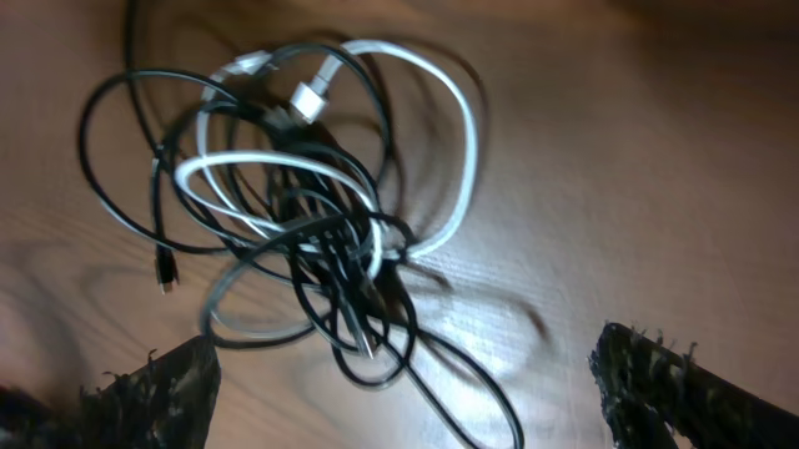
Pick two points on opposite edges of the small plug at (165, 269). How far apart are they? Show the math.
Real span ≈ 3.3 cm
Endpoints: (161, 246), (170, 290)
Apparent span = sqrt((170 - 161)^2 + (290 - 246)^2) = 45 px
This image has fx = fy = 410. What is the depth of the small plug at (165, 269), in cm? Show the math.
Depth = focal length * real span / apparent span = 410 * 3.3 / 45 = 30.1 cm
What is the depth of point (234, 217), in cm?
25.1
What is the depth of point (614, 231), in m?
0.177
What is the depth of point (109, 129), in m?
0.281
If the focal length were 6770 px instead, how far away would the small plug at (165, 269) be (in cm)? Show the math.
Depth = focal length * real span / apparent span = 6770 * 3.3 / 45 = 496.5 cm
